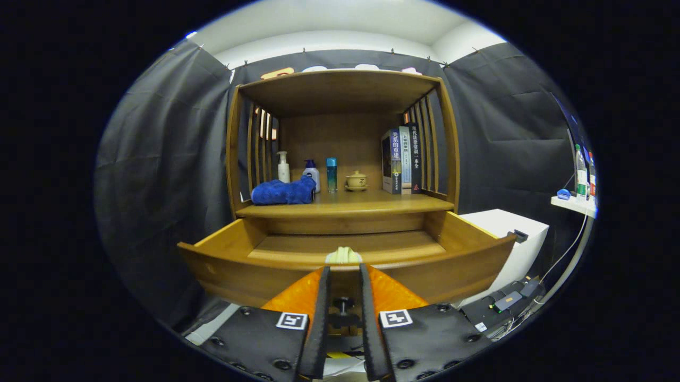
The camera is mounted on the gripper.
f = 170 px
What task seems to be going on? The gripper seems to be opening or closing the cabinet's drawer.
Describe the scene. A gripper faces a wooden cabinet with an open, seemingly empty drawer. The shelf above holds a blue towel, some bottles, a small lidded pot and a few upright books. Dark curtains hang around the cabinet.
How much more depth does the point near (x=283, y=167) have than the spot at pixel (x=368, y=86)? 0.215 m.
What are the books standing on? A wooden cabinet shelf
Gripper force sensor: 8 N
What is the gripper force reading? The gripper force reading is 8 N.
